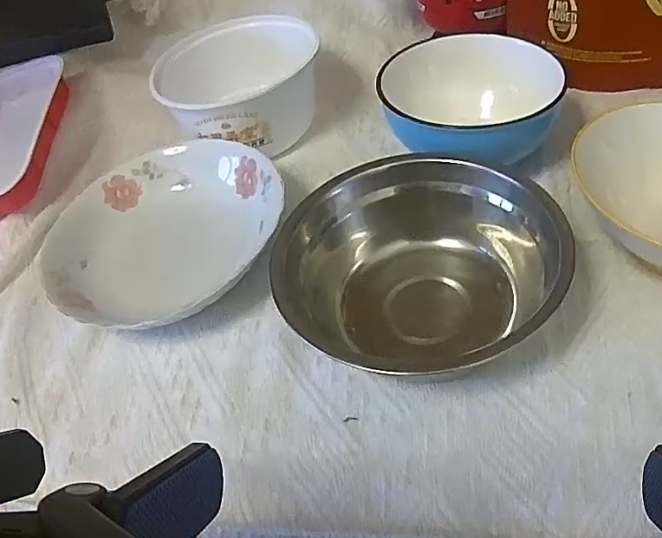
What is the depth separation between the spot at <468, 217> and the spot at <194, 110>, the farther of the two, in millimeters? Digits only.
=> 64
What is the depth separation between the spot at <537, 526> and the spot at <371, 184>, the farther of the two, in millimeters? Digits only.
=> 128
What is the depth separation between the spot at <520, 405> and the spot at <165, 300>, the farther of the two, in millimeters? Digits only.
=> 101
Give an estimate of the distance between the spot at <371, 184> and the spot at <520, 405>. (Unit: millimeters) Digits only.
=> 171
camera to the spot at <282, 437> distance pls
(Unit: millimeters) Digits only.
=> 353
